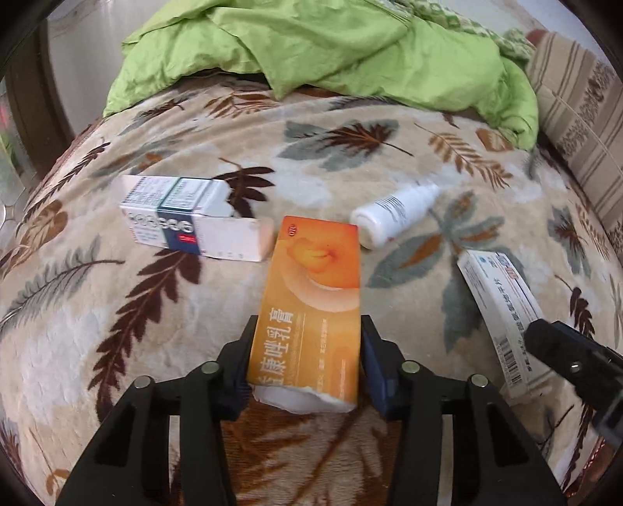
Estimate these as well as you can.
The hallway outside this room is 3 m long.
Range to the white-and-blue opened box at x=187, y=222? Round it. -> approximately 13 centimeters
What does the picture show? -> A black gripper is around an orange box on a leaf-patterned blanket, with a white bottle, other boxes and a bundled green cloth nearby.
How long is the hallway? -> The hallway is 3 m long.
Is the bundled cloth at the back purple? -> No, the bundled cloth at the back is lime green.
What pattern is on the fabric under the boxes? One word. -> Leaves
